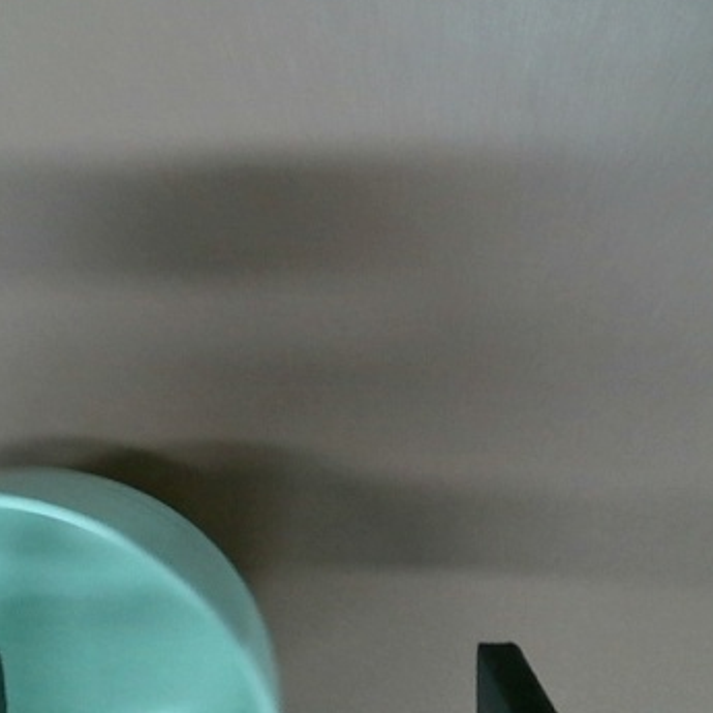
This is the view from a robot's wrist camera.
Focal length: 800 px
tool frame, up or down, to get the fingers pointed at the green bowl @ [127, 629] Down
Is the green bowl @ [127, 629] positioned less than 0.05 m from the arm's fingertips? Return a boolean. False
